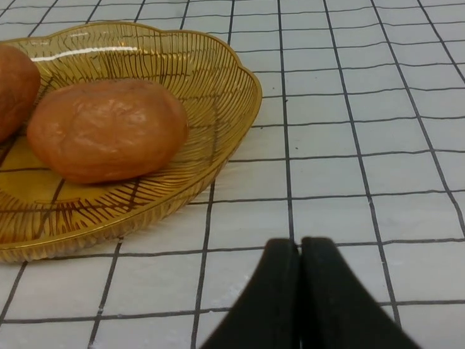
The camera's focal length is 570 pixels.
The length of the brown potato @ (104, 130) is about 0.09 meters.
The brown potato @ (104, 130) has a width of 0.06 meters.
